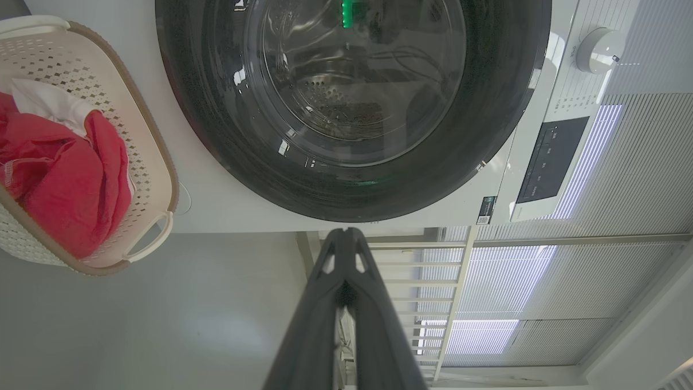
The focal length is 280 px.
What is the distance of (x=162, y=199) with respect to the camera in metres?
0.492

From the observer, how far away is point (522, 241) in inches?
74.13

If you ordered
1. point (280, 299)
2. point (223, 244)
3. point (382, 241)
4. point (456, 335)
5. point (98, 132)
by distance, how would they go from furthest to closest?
point (456, 335) → point (382, 241) → point (280, 299) → point (223, 244) → point (98, 132)

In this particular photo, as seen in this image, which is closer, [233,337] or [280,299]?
[233,337]

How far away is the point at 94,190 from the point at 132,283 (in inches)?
10.91

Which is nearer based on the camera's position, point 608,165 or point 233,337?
point 233,337

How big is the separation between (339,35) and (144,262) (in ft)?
1.939

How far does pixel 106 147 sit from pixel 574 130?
722 mm

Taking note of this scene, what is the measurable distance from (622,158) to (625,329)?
1.709 meters

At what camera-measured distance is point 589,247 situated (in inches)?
72.73

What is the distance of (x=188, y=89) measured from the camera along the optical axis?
1.287 feet

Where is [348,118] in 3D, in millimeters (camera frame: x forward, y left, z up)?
(472, -5, 126)

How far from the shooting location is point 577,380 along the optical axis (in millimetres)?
2590

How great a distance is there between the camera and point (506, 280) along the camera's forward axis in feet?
6.929

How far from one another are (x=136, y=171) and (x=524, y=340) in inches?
128.10

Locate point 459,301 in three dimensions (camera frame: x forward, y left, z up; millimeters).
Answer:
(2268, -942, -891)

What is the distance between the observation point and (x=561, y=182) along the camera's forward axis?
19.67 inches

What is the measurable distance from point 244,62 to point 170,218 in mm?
283

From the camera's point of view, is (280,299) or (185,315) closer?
(185,315)

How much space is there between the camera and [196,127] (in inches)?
16.54

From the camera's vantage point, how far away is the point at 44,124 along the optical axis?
1.127ft

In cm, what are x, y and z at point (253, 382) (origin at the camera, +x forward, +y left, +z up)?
(102.7, 35.8, -72.6)

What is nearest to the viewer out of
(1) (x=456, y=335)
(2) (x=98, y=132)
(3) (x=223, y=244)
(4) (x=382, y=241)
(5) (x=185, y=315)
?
(2) (x=98, y=132)
